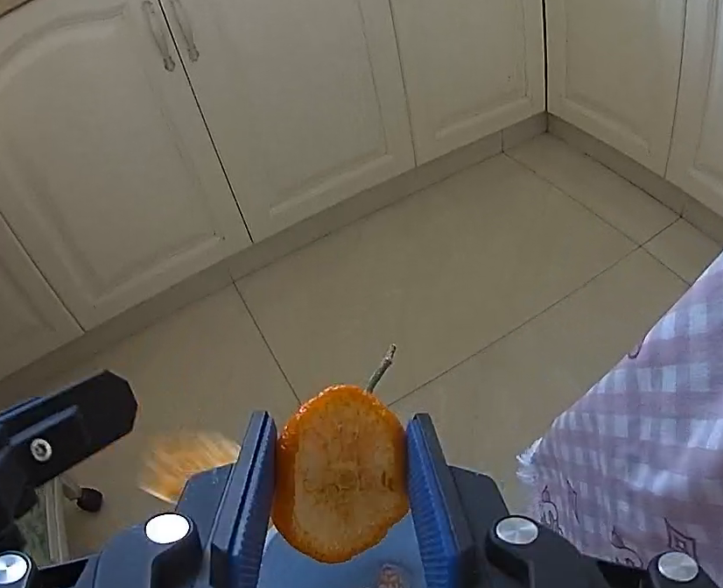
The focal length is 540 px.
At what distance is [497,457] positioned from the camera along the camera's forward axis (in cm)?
83.3

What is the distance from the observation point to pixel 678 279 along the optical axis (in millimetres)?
996

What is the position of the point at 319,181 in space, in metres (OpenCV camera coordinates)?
(-0.092, -0.247, 1.172)

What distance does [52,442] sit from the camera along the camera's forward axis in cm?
10.8

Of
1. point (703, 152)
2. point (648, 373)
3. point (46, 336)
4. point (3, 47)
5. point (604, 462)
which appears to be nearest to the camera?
point (648, 373)

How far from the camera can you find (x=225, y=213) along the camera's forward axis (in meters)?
1.101

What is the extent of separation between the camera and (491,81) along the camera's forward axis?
47.98 inches

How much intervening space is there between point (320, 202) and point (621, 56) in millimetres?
772

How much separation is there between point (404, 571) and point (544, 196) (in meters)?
0.920

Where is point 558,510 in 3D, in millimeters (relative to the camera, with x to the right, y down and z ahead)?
(160, 173, 390)

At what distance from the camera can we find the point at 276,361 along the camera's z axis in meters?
1.052

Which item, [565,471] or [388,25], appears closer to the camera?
[565,471]

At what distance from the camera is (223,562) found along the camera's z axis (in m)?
0.072

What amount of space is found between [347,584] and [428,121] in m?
0.980

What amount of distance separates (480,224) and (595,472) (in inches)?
37.69

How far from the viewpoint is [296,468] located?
4.30 inches
